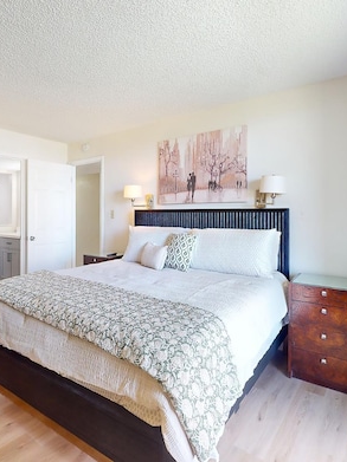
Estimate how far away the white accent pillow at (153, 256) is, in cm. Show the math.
Opposite edges: (140, 253), (166, 259)
Actual size ≈ 24.5 cm
Apparent size = √((166 − 140)² + (259 − 253)²) = 27 px
Focal length ≈ 300 px
Depth = focal length × actual size / apparent size = 300 × 24.5 / 27 = 272.2 cm
